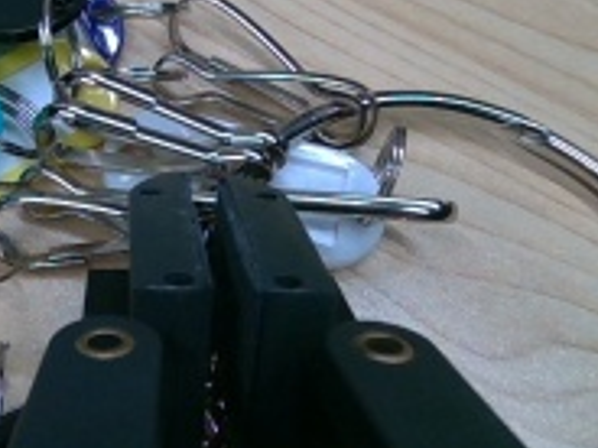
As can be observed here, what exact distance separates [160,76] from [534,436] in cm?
8.5

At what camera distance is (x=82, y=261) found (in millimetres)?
103

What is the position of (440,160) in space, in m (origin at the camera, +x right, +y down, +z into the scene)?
(0.024, -0.011, 0.135)

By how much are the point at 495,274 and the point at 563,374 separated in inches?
0.73

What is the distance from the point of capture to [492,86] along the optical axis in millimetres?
145

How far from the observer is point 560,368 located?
0.12 m

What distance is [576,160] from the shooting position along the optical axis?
14.2 cm

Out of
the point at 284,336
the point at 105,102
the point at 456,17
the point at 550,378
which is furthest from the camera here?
the point at 456,17

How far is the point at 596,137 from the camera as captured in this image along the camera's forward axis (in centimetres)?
14.6

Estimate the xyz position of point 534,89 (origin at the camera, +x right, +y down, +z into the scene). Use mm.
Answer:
(44, -26, 147)

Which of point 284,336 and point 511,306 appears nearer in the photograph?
point 284,336

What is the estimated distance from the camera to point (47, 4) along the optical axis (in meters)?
0.12

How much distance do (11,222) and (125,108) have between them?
2.8 centimetres

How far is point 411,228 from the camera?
0.418 ft

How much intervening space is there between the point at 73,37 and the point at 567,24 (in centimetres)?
9.9

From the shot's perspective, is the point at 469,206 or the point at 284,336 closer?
the point at 284,336

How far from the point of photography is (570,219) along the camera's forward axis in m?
0.14
